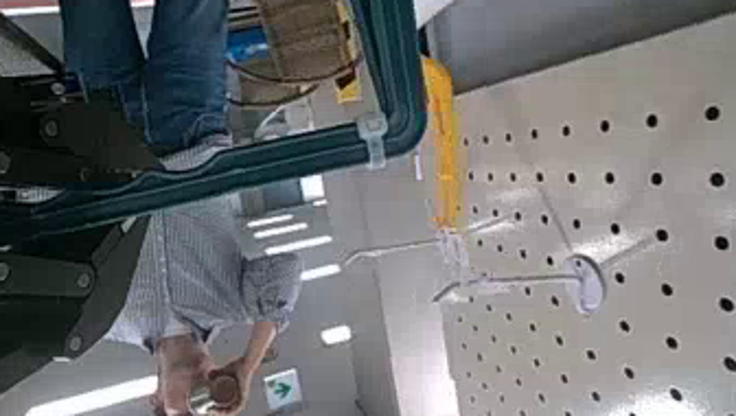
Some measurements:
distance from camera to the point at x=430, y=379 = 245 cm
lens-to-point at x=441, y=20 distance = 46 cm
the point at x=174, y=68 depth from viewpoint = 114 cm
